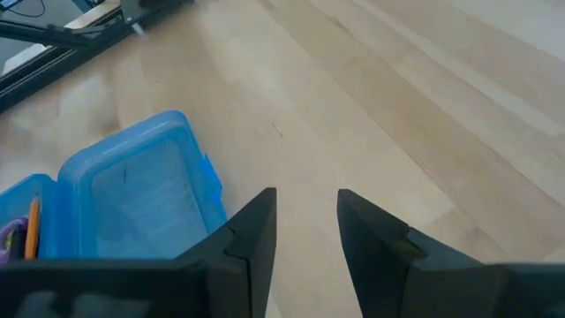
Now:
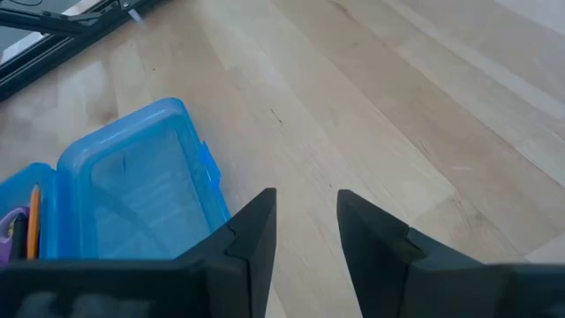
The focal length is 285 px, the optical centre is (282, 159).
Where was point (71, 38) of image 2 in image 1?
[75, 50]
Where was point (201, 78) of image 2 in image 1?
[203, 91]
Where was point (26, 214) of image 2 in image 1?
[24, 225]
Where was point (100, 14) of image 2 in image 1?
[103, 27]
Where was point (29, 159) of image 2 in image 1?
[29, 170]
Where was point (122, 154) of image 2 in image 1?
[123, 165]
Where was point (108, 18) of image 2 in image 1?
[111, 31]
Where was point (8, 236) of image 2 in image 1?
[5, 248]
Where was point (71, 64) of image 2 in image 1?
[74, 75]
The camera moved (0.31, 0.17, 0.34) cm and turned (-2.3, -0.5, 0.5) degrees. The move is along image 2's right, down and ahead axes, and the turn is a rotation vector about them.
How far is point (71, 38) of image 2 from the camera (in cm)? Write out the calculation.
Match in image 1: (75, 50)
Lens distortion: small
Corrected for the turn = (75, 50) rotated by (2.3, 0.5, -0.5) degrees = (74, 39)
Shift in x = 74 − 71 = 3 px, too small to triangulate
Estimated depth ≈ 47.0 cm
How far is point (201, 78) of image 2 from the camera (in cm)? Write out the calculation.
Match in image 1: (203, 91)
Lens distortion: small
Corrected for the turn = (203, 91) rotated by (2.3, 0.5, -0.5) degrees = (204, 80)
Shift in x = 204 − 201 = 3 px, too small to triangulate
Estimated depth ≈ 33.9 cm
